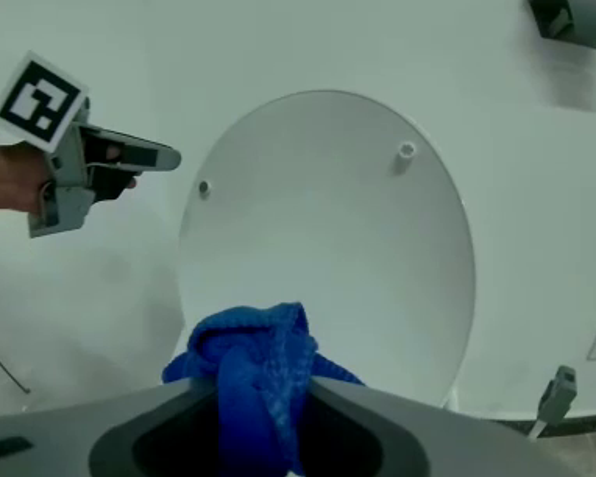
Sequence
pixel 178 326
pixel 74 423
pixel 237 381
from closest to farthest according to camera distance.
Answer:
pixel 74 423 → pixel 237 381 → pixel 178 326

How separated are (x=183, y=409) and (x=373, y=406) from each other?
63 millimetres

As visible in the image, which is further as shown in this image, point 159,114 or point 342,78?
point 159,114

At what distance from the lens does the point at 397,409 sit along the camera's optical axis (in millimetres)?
65

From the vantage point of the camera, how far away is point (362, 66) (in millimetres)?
440

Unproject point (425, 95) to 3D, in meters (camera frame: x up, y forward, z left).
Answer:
(0.281, 0.414, -0.255)

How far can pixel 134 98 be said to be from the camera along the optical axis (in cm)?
60.4

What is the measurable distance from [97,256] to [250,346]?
0.669 metres

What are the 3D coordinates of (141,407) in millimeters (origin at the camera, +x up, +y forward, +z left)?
(-55, 54, 49)

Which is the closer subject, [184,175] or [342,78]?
[342,78]

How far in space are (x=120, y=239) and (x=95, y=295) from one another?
17.9 cm

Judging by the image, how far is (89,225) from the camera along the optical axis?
48.6 centimetres

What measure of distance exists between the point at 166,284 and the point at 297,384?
778mm

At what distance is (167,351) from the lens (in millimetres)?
685

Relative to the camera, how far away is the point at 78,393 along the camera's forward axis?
0.388 m

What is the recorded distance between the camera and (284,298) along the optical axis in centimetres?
30.2

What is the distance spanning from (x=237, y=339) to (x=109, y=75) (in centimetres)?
88.8

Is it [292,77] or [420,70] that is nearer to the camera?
[420,70]

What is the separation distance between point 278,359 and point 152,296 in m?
0.751

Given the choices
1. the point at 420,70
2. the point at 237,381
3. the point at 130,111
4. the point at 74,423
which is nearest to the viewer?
the point at 74,423

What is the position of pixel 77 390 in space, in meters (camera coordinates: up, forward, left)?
(-0.406, 0.387, 0.583)

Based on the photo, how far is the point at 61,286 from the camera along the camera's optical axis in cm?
40.5

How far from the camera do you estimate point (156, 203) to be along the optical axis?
692mm
